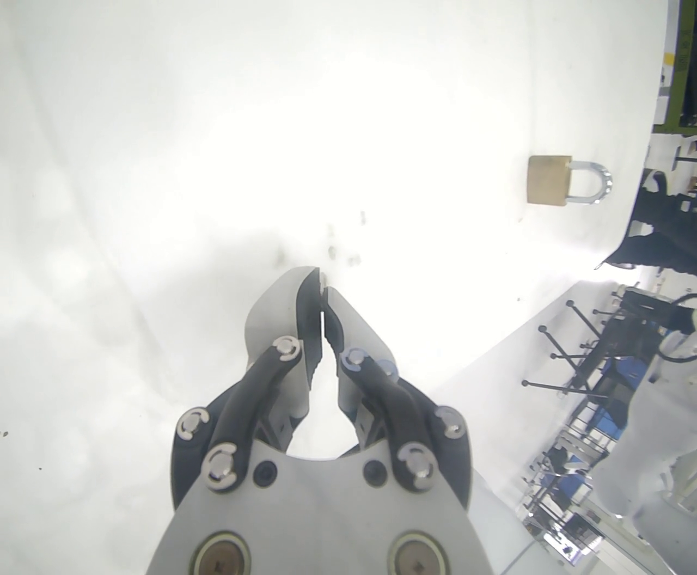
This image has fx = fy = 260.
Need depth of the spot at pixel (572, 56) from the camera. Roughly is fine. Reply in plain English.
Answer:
The depth is 21 cm.
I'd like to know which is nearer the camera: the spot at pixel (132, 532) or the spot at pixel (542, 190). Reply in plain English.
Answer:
The spot at pixel (132, 532).
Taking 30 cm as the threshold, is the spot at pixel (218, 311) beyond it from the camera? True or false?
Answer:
False.
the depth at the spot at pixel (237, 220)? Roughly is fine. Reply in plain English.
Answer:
13 cm or so.
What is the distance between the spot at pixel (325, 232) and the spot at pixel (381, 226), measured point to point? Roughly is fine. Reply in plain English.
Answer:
It's about 4 cm.
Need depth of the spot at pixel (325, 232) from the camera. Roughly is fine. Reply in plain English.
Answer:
Its depth is about 15 cm.
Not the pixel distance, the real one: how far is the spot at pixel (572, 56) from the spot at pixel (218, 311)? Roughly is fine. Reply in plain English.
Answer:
The distance is about 37 cm.
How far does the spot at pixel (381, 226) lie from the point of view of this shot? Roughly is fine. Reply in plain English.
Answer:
Roughly 17 cm from the viewpoint.
